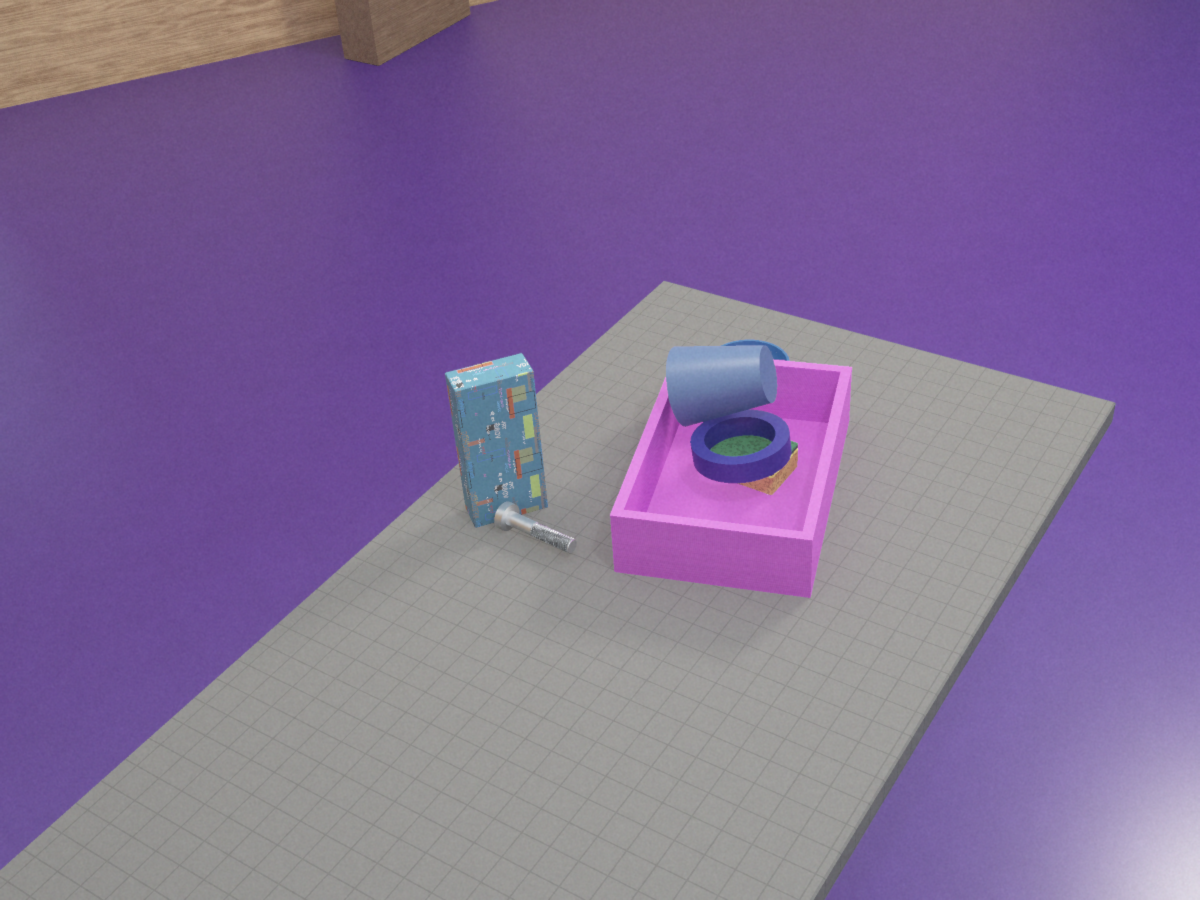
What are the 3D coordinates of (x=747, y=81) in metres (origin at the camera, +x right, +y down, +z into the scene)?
(0.407, -1.016, 3.986)

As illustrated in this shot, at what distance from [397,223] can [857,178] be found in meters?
1.11

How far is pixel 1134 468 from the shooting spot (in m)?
2.54

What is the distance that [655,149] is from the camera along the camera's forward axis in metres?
3.68

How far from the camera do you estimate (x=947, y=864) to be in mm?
1908

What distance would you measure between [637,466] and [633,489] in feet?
0.10

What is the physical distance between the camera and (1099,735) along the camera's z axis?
2066 millimetres

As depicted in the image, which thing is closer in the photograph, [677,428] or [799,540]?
[799,540]

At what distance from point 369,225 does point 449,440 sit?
0.92 meters

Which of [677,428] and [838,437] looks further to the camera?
[677,428]

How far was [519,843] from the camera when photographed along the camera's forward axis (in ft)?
3.97

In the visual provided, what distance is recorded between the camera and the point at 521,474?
1523 millimetres

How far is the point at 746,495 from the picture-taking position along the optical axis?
1553 mm

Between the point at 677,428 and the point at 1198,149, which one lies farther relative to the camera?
the point at 1198,149

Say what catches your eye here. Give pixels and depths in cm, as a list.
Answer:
- box (497, 437): 148.5 cm
- bolt (531, 527): 150.4 cm

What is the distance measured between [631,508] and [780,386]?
0.27m

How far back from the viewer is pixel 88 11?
412.2 cm

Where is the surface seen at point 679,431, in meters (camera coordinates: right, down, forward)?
(0.091, -0.021, 1.652)
